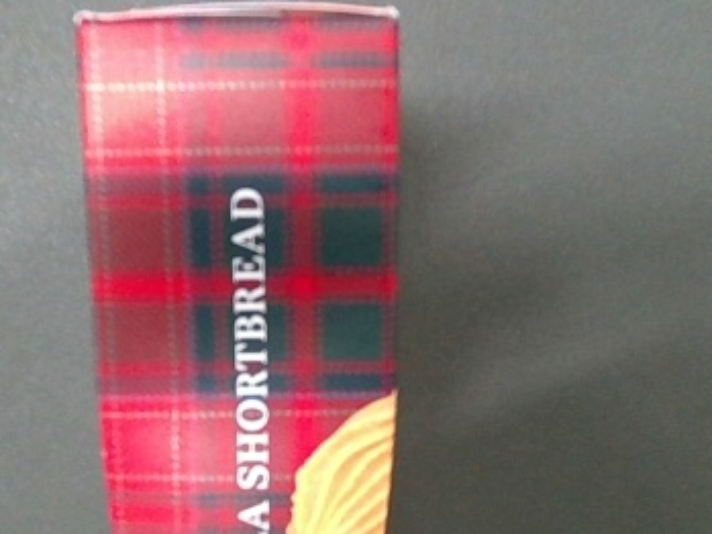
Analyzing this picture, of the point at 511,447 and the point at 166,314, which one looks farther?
the point at 511,447

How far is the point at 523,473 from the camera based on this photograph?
0.214m

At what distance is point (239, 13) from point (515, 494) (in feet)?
0.526

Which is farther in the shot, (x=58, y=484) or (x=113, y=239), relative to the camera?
(x=58, y=484)

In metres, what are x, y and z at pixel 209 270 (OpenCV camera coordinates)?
(-0.019, 0.000, 0.102)

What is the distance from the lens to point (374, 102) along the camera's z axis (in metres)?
0.100

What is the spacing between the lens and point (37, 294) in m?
0.201

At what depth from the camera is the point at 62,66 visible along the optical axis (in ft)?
0.643

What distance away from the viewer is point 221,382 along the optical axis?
0.104 meters

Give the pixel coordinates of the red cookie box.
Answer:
(241,414)

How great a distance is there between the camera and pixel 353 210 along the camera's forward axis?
0.335 ft

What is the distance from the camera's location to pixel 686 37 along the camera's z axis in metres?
0.205

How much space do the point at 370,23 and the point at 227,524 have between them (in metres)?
0.068

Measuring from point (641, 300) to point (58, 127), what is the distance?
0.513ft

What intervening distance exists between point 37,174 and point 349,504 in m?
0.133

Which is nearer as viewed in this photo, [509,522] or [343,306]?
[343,306]

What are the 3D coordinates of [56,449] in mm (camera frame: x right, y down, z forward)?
(-80, 49, 205)

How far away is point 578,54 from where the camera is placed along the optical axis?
0.204 m
